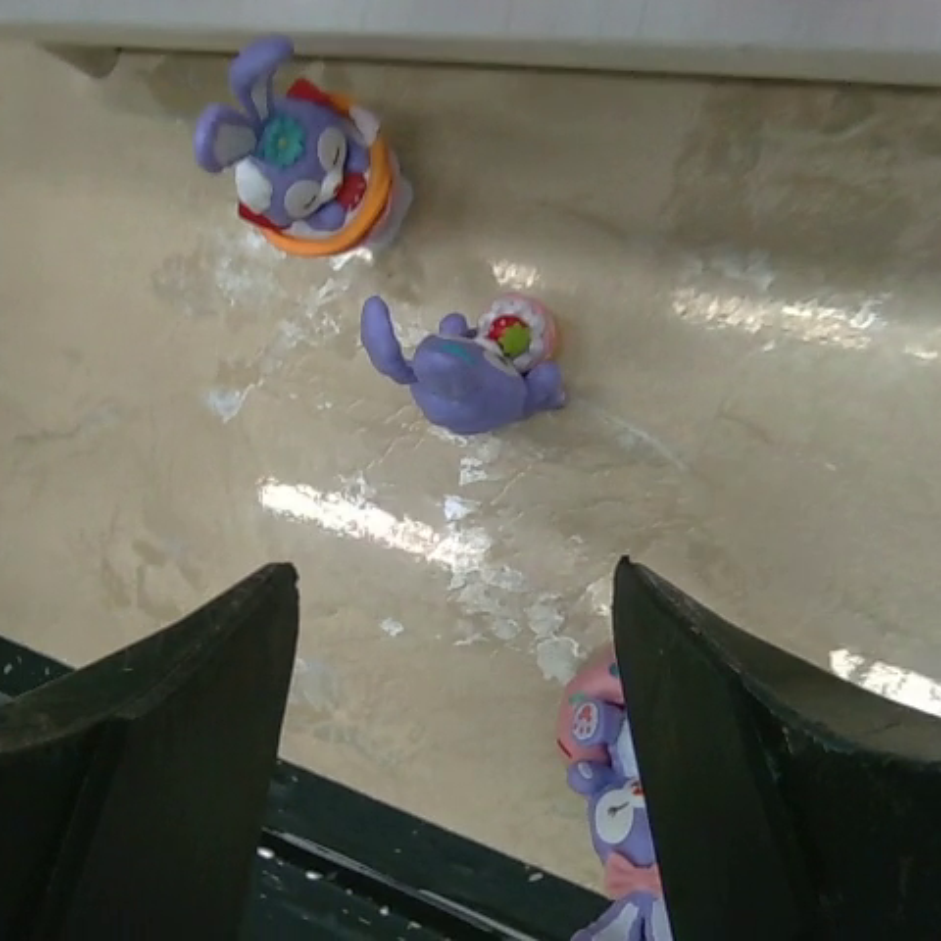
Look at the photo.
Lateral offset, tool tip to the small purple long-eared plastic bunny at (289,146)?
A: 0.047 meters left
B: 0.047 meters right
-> A
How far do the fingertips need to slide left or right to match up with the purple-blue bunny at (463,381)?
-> 0.003 meters right
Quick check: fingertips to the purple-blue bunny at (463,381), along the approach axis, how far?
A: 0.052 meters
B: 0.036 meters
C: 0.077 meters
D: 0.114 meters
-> C
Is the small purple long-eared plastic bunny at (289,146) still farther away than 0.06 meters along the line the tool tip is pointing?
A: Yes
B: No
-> A
